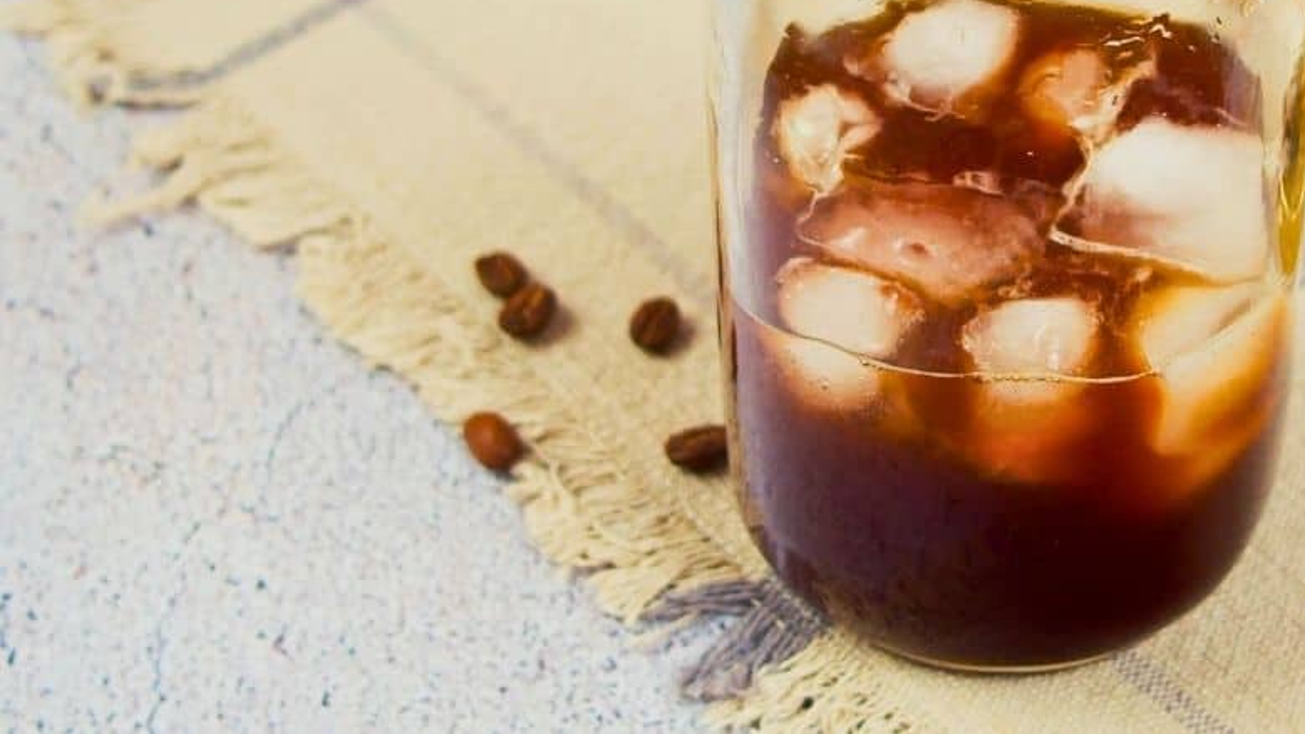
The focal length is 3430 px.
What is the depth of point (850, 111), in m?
0.51
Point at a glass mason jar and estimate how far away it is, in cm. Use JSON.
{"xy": [1009, 62], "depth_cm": 51.2}
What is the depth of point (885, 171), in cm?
50.5
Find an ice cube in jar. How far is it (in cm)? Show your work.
Location: (927, 235)
Edges: (803, 223), (1037, 248)
Apparent size = sqrt((1037 - 803)^2 + (248 - 223)^2) = 235 px
True size: about 3.4 cm
Distance = focal length * true size / apparent size = 3430 * 3.4 / 235 = 49.6 cm
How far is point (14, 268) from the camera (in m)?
0.61
